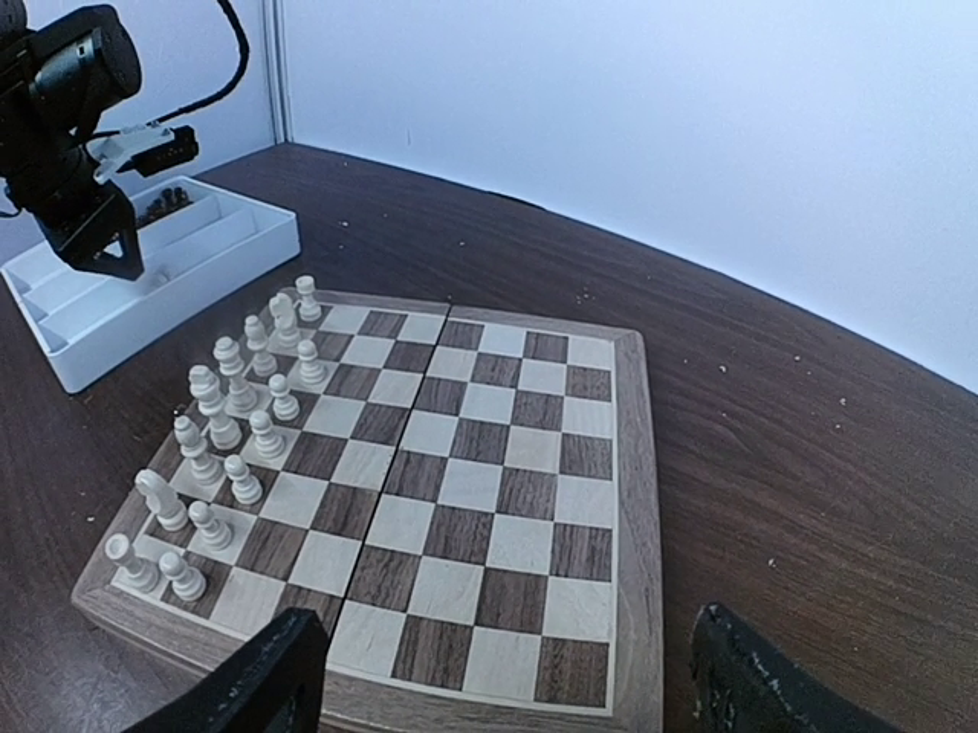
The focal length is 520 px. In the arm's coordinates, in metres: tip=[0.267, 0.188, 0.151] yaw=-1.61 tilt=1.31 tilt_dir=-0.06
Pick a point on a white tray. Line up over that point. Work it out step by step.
White tray: pixel (86, 335)
Where the gripper would land: below the image
Gap right in the image ≈ -0.312 m
Gap up in the image ≈ 0.220 m
Image right, in the arm's axes = (cos(yaw), sin(yaw)) = (cos(-1.61), sin(-1.61)) = (-0.039, -0.999)
Image up, in the arm's axes = (-sin(yaw), cos(yaw)) = (0.999, -0.039)
Move = gap right × image right + gap up × image up = -0.312 × (-0.039, -0.999) + 0.220 × (0.999, -0.039) = (0.232, 0.303) m
New position = tip + move = (0.267, 0.188) + (0.232, 0.303) = (0.499, 0.491) m
Distance to move = √(0.232² + 0.303²) = 0.382 m
Already lined up (within 0.02 m)? 0.382 ≥ 0.02, so no
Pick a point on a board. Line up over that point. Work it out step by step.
Board: pixel (456, 507)
Where the gripper would land: below the image
Gap right in the image ≈ -0.017 m
Gap up in the image ≈ 0.114 m
Image right, in the arm's axes = (cos(yaw), sin(yaw)) = (cos(-1.61), sin(-1.61)) = (-0.039, -0.999)
Image up, in the arm's axes = (-sin(yaw), cos(yaw)) = (0.999, -0.039)
Move = gap right × image right + gap up × image up = -0.017 × (-0.039, -0.999) + 0.114 × (0.999, -0.039) = (0.115, 0.013) m
New position = tip + move = (0.267, 0.188) + (0.115, 0.013) = (0.382, 0.201) m
Distance to move = √(0.115² + 0.013²) = 0.116 m
Already lined up (within 0.02 m)? 0.116 ≥ 0.02, so no
